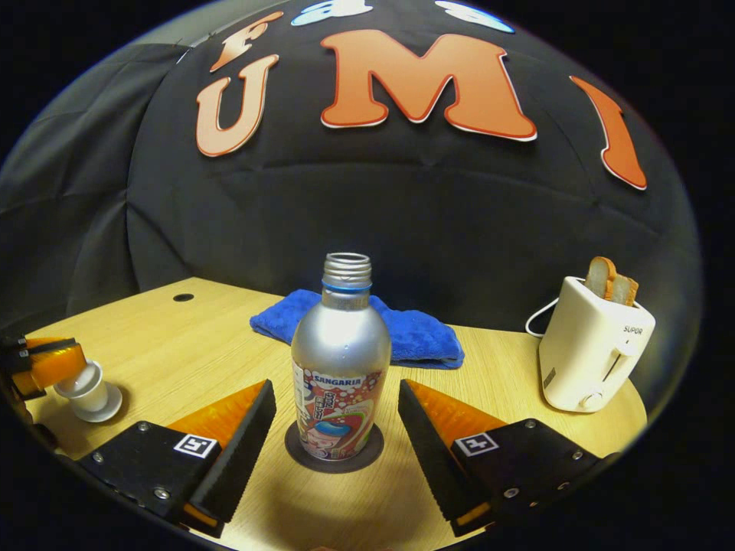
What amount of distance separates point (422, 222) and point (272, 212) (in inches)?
10.43

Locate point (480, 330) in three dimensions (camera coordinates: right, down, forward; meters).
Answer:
(0.211, 0.111, 0.410)

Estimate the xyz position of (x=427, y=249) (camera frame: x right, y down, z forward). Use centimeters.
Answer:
(9.8, -4.8, 38.9)

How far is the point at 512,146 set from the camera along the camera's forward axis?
0.932 ft

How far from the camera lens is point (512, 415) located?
0.198 metres

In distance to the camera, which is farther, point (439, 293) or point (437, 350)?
point (439, 293)

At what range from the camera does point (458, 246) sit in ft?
1.232

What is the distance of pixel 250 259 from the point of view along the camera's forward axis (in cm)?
45.9

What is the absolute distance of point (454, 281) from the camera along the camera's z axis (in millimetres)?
402

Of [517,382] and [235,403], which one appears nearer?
[235,403]

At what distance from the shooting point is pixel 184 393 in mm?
185

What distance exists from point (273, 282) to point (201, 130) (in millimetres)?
421

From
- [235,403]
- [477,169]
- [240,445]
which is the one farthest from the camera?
[477,169]

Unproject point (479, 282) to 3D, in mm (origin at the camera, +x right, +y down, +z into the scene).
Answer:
(194, 11, 392)

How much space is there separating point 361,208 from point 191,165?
39.0cm

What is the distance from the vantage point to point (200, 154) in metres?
0.363

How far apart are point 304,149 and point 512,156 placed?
1.121 feet

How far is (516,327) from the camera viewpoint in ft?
1.332

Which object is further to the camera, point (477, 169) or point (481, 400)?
point (477, 169)

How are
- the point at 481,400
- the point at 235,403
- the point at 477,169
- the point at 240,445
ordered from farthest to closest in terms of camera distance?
the point at 477,169 > the point at 481,400 > the point at 235,403 > the point at 240,445

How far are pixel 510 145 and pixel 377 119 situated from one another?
0.700 ft

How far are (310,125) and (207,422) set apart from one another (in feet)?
1.473

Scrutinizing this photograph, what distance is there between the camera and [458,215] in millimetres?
356
